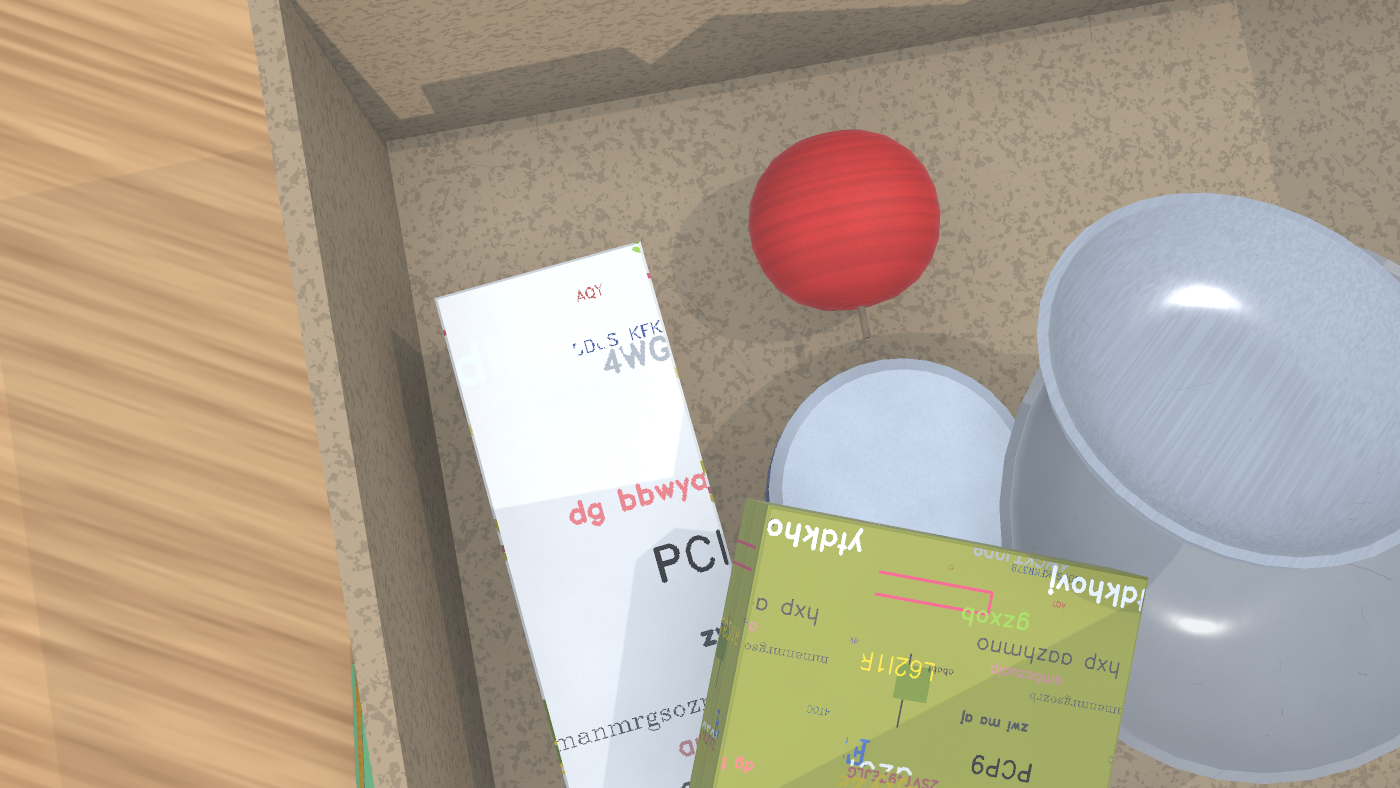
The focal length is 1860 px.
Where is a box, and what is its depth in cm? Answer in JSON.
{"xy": [597, 509], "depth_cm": 52.6}
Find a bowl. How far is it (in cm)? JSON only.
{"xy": [1231, 377], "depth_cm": 50.7}
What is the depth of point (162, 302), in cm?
62.9
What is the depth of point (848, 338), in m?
0.625
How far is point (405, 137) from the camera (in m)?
0.631
